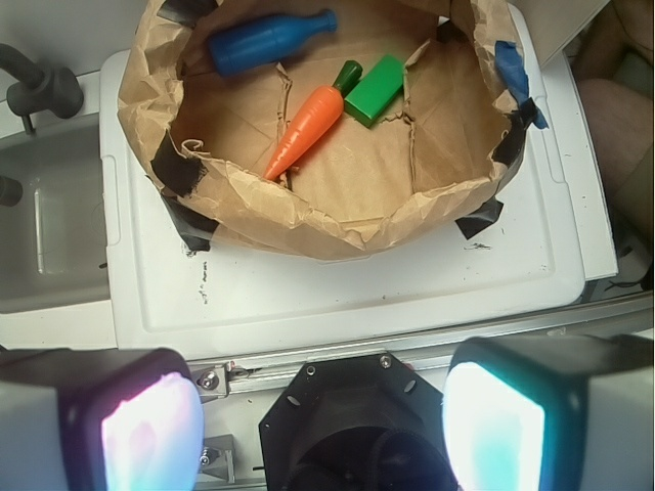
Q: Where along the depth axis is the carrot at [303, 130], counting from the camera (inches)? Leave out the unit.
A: 10.5
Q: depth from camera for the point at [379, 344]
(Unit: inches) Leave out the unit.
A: 10.9
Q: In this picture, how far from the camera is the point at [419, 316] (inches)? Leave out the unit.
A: 11.0
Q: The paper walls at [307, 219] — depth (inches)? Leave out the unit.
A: 6.5
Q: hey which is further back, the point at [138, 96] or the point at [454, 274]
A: point at [454, 274]
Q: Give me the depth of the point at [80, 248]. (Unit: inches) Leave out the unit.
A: 12.0
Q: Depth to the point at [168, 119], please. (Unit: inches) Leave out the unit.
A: 7.5
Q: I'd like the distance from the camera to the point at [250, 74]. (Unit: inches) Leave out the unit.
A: 11.8
